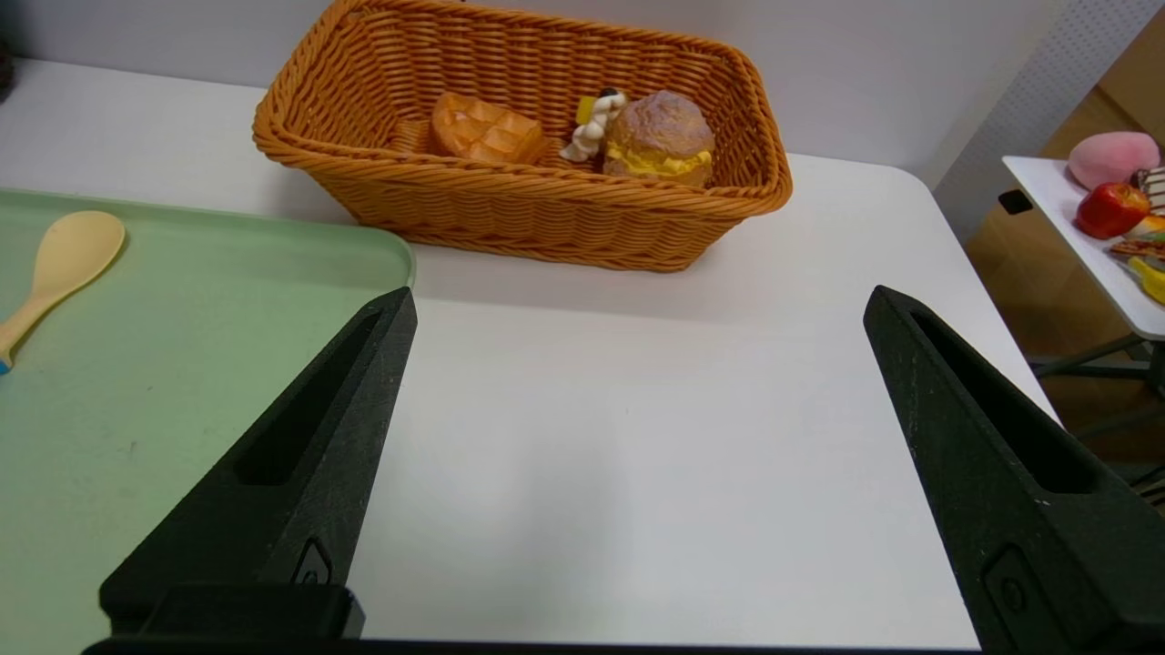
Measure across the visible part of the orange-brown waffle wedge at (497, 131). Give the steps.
Actual span ≈ 7.7 cm
Edges: (431, 121), (545, 139)
Span in pixels = √((545 − 431)² + (139 − 121)²) = 115 px
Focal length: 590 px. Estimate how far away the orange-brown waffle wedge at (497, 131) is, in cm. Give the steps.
Depth = focal length × actual span ÷ span in pixels = 590 × 7.7 ÷ 115 = 39.5 cm
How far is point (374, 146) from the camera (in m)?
0.423
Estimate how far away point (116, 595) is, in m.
0.065
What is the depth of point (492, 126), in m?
0.400
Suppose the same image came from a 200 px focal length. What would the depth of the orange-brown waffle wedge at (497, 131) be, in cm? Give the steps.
Depth = focal length × actual span ÷ span in pixels = 200 × 7.7 ÷ 115 = 13.4 cm
